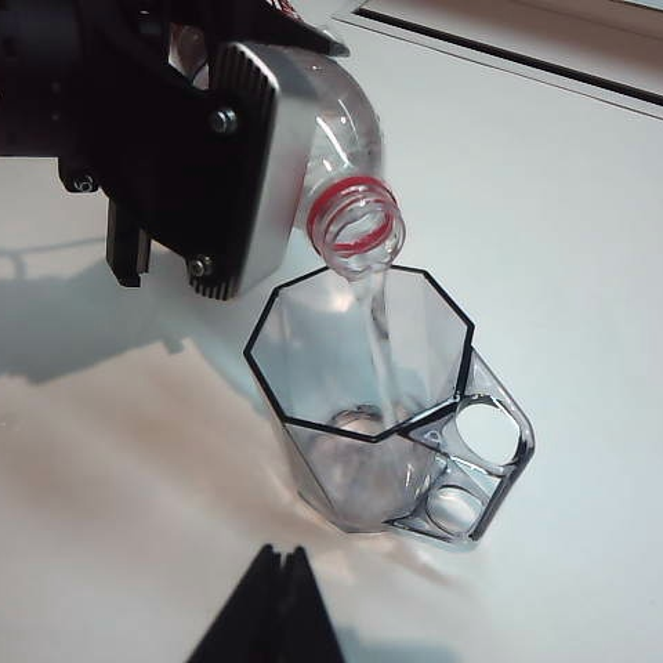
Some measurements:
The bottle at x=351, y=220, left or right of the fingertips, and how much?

About 8 millimeters to the right, I think.

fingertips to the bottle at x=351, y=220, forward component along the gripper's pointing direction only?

141 millimeters from the fingertips.

